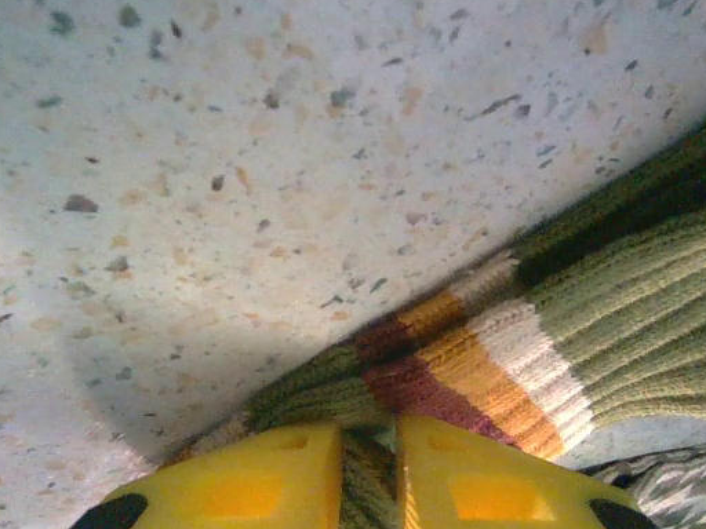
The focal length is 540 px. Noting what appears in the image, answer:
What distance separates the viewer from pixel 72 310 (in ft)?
0.207

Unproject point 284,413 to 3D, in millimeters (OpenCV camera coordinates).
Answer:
(-11, 24, 88)

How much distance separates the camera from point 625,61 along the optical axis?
6.8 cm

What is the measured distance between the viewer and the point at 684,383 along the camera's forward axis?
0.364 ft

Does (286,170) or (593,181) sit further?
(593,181)

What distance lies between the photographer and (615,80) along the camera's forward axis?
6.9 cm

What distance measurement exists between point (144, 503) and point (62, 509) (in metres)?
0.039

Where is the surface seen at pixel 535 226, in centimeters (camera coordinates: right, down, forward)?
(2.9, -0.6, 8.5)

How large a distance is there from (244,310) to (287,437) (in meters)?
0.021

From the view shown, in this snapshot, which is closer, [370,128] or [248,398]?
[370,128]

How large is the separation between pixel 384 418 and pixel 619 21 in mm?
68

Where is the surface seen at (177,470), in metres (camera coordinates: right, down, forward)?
(-0.023, 0.027, 0.071)

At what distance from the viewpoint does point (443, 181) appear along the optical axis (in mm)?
71

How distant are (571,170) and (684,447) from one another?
220 mm

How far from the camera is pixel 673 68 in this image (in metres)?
0.072

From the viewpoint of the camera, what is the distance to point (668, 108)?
0.253 feet

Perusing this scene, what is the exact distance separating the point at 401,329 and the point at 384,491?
2.8cm

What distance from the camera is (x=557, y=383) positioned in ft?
0.327

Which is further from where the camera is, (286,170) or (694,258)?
(694,258)

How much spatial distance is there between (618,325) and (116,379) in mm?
82

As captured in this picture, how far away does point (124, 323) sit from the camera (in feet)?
0.221
